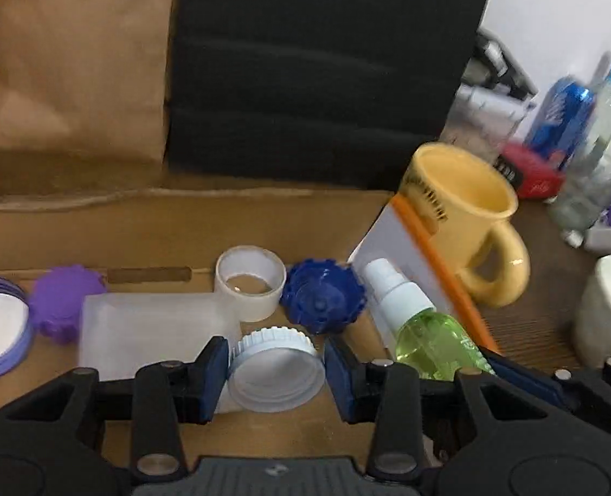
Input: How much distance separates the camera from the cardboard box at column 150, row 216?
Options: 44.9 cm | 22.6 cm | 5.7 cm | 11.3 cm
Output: 22.6 cm
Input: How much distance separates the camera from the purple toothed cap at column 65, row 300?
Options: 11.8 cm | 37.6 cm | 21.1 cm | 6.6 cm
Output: 21.1 cm
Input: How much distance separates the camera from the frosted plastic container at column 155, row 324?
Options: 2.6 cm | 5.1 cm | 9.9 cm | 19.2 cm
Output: 19.2 cm
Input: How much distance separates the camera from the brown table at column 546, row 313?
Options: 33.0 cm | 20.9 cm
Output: 33.0 cm
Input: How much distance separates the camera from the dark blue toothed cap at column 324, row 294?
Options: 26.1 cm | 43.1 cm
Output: 26.1 cm
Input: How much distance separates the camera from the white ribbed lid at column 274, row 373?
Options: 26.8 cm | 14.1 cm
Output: 14.1 cm
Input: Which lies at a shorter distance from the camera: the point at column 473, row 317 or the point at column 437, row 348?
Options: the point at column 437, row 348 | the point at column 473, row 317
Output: the point at column 437, row 348
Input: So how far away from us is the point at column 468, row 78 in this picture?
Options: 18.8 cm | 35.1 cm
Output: 35.1 cm
